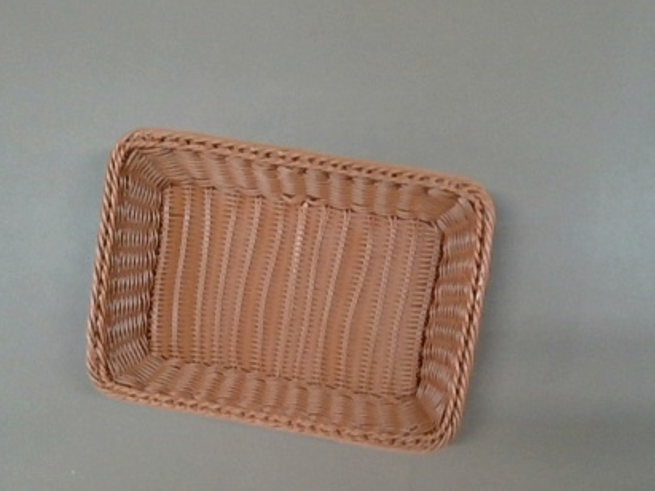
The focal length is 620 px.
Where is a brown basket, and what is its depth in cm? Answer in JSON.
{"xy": [282, 289], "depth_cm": 60.9}
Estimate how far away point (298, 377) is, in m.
0.62
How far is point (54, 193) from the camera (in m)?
0.61
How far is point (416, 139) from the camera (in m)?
0.59
